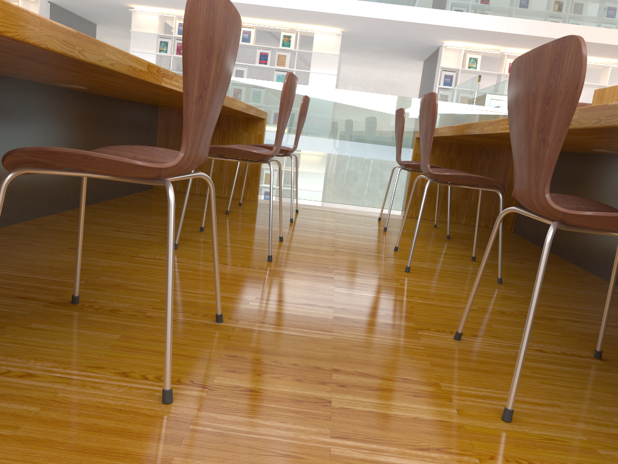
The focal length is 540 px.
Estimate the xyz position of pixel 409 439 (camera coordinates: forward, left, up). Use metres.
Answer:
(0.88, -0.17, -0.34)

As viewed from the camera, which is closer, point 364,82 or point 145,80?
point 145,80

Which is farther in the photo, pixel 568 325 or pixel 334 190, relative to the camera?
pixel 334 190

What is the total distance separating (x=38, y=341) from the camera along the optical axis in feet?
3.54

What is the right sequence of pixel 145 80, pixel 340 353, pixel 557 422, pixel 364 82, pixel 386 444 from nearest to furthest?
pixel 386 444 < pixel 557 422 < pixel 340 353 < pixel 145 80 < pixel 364 82

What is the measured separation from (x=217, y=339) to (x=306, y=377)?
9.7 inches

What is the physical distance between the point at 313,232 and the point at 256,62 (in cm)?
731

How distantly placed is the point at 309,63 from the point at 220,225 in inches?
375

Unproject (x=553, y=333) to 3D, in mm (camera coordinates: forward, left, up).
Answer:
(1532, -699, -291)

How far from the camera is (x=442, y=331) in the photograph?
4.72ft

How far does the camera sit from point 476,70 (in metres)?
9.12

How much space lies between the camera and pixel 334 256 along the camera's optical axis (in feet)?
7.26

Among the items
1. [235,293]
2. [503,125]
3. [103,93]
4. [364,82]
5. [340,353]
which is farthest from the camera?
[364,82]

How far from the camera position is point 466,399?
3.46 feet

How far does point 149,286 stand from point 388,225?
199cm

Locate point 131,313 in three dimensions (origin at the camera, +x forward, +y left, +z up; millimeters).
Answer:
(1295, 428, -198)

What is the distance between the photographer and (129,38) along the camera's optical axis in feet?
43.1

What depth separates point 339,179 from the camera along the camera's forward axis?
3.79 meters

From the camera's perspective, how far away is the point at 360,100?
146 inches

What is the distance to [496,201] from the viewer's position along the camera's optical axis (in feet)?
12.3

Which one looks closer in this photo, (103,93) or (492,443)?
(492,443)

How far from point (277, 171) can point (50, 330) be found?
2729 millimetres

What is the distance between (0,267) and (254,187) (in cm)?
222
